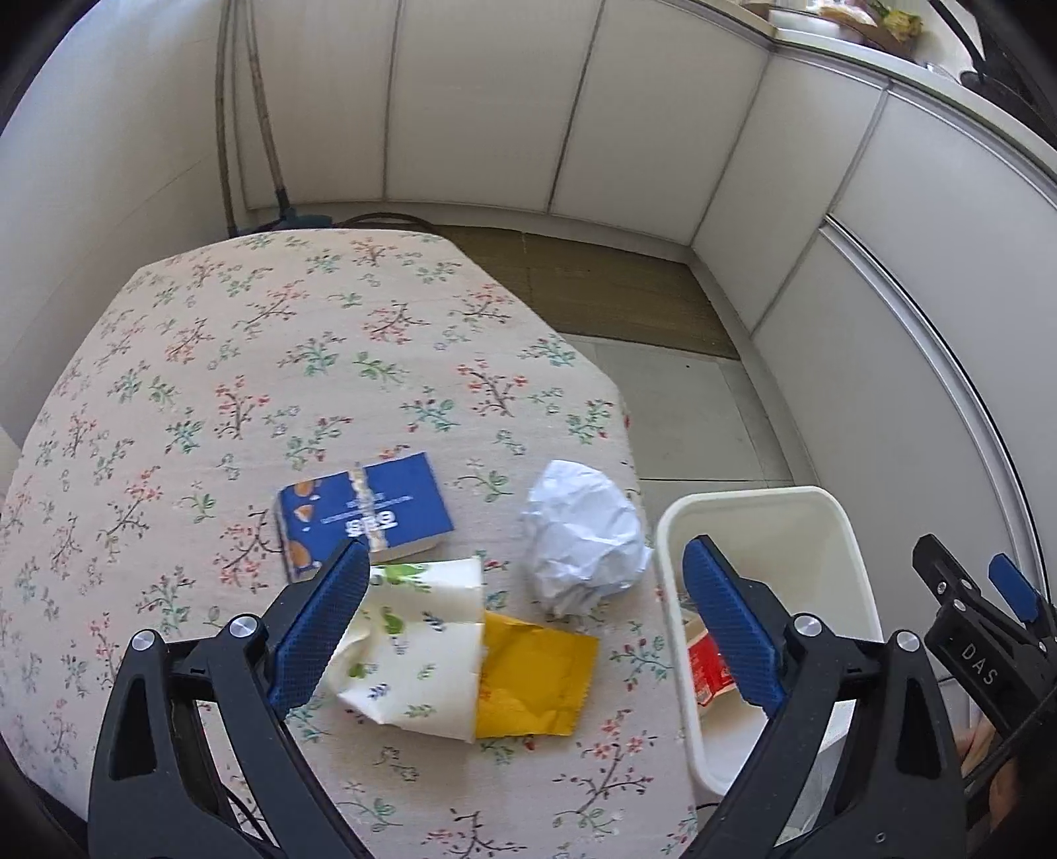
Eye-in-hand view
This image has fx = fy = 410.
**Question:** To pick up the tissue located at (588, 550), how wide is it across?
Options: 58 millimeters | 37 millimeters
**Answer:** 58 millimeters

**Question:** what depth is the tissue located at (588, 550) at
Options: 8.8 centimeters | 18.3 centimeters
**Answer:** 18.3 centimeters

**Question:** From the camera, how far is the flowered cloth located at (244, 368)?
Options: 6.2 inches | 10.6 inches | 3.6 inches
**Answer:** 10.6 inches

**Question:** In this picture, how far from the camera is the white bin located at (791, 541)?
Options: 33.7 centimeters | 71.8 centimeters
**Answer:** 33.7 centimeters

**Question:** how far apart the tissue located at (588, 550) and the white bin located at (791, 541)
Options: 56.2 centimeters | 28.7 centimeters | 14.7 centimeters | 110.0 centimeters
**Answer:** 28.7 centimeters

